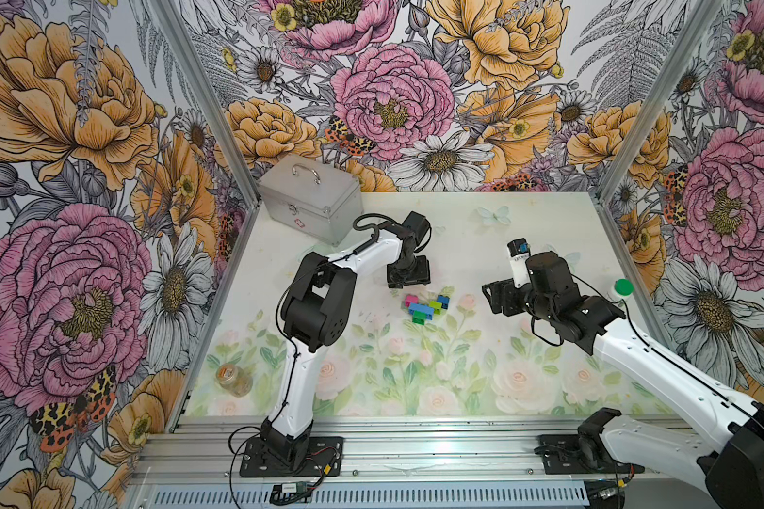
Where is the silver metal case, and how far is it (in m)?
(317, 198), 1.024 m
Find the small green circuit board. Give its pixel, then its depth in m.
(284, 491), 0.727 m
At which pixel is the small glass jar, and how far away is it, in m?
(231, 378), 0.771 m
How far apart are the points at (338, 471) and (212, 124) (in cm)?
92.0
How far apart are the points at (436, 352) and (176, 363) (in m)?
0.62
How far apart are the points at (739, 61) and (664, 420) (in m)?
0.78
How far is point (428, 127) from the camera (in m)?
1.08
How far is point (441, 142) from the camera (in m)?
1.12
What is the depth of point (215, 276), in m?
1.04
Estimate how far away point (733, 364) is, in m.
0.78
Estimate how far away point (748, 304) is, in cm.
74.5
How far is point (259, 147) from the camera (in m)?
1.13
